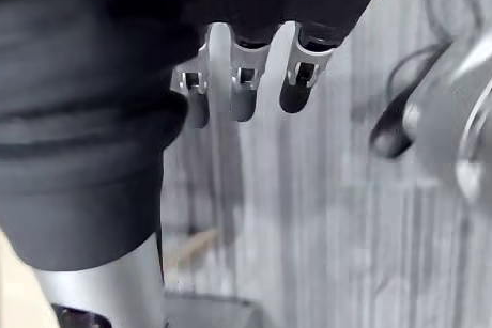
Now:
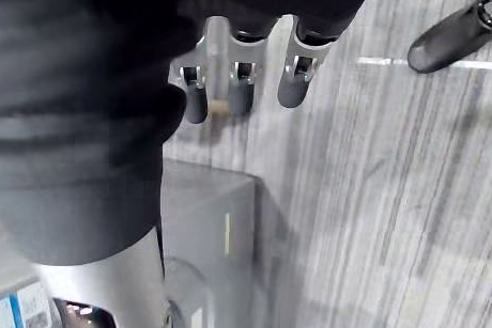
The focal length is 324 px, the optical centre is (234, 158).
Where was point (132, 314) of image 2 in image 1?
on the gripper
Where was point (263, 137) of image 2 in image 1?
[253, 261]
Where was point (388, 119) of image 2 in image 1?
[388, 232]
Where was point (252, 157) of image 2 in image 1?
[245, 281]
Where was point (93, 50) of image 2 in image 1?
on the gripper
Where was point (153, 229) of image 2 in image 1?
on the gripper
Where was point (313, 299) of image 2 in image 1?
out of view
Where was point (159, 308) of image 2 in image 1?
on the gripper
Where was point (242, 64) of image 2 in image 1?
on the gripper
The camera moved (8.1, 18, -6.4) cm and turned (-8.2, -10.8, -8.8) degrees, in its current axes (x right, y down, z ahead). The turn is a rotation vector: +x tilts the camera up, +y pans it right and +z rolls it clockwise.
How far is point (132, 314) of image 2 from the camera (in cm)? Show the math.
Match in image 1: it moves with the camera, so can't triangulate
Estimated depth: about 7.0 cm
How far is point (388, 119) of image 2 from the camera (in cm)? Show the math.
Match in image 1: (388, 232)
Lens distortion: small
Corrected for the turn = (388, 232) rotated by (8.2, 10.8, 8.8) degrees = (454, 219)
Disparity in y = 219 - 119 = 100 px
Pixels from centre = 219 - 158 = 61 px
Depth = (focal length * move down - pixels from centre * move ahead) / disparity = (324 * 18 - 61 * (-6.4)) / 100 = (5832 - (-390.4)) / 100 = 6222.4 / 100 = 62.2 cm
